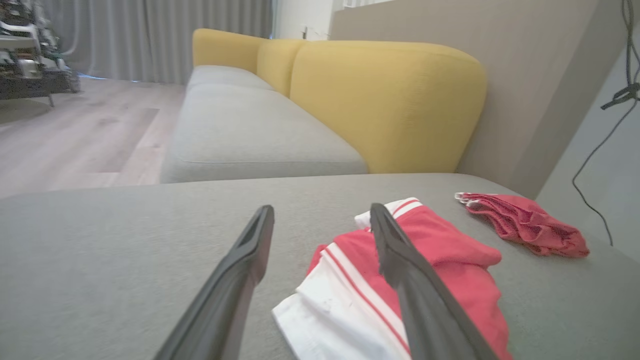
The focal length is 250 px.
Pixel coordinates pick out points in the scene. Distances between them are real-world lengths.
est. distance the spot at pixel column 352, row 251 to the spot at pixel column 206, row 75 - 1.94 metres.
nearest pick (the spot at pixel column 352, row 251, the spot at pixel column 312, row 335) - The spot at pixel column 312, row 335.
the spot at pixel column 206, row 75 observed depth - 1.73 metres.
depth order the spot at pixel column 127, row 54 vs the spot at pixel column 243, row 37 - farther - The spot at pixel column 127, row 54.
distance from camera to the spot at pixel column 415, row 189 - 0.50 metres.
